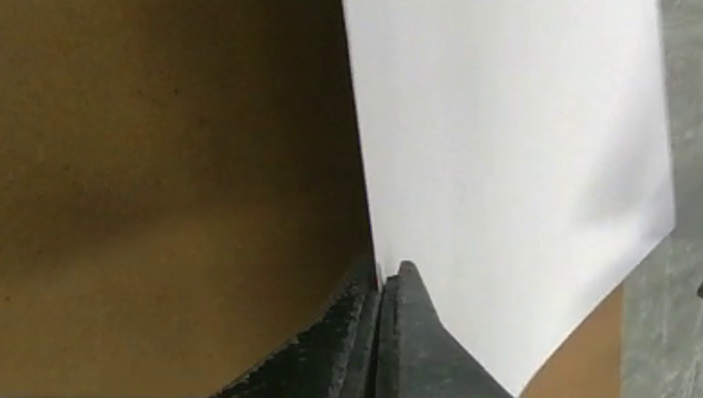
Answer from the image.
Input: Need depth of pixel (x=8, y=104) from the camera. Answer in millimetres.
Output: ~192 millimetres.
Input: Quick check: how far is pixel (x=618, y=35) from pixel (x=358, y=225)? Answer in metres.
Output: ~0.157 metres.
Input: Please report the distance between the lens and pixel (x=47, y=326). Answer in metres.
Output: ~0.207 metres.
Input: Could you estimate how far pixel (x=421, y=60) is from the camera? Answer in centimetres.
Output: ~23.8 centimetres.
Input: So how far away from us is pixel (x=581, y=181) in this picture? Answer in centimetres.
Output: ~32.7 centimetres.
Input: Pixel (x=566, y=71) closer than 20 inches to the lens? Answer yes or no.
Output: Yes.
